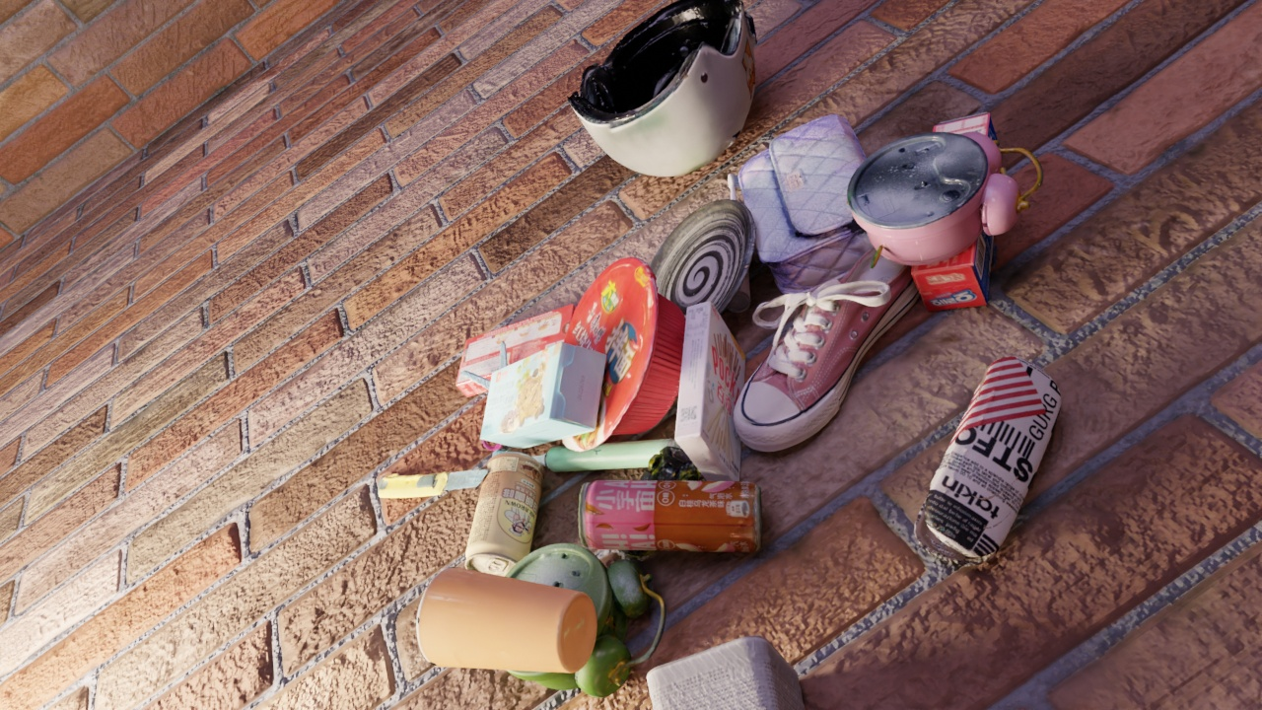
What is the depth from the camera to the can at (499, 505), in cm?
86.6
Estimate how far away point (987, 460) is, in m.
0.640
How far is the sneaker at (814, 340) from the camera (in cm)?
80.7
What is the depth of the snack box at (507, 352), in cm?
105.0
